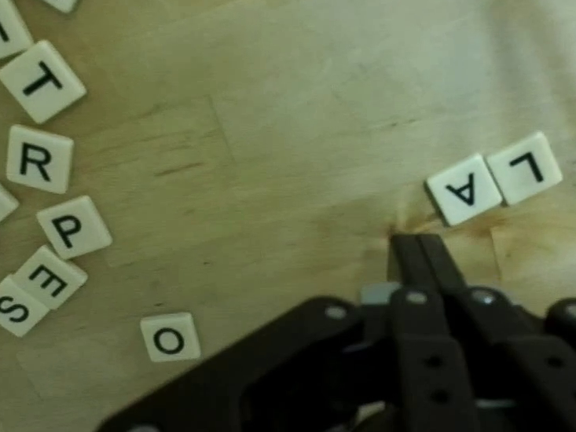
How far from the camera would you say the tile at (464, 188) is? Reply in plain English.
=> 0.184 m.
Determine the distance from the tile at (464, 188) to point (361, 73). Reply in plain English.
=> Approximately 0.050 m.
Out of point (317, 224) and point (252, 336), which is closer in? Reply in plain English.
=> Looks like point (252, 336).
So how far away from us is point (79, 170) in this picture? Reply in plain English.
=> 0.189 m.
how far away is point (8, 130) from the camera in this shot
Reply in plain English.
=> Close to 0.184 m.
How far does the camera sit from point (292, 115)? Reply in plain English.
=> Point (292, 115) sits about 0.179 m away.
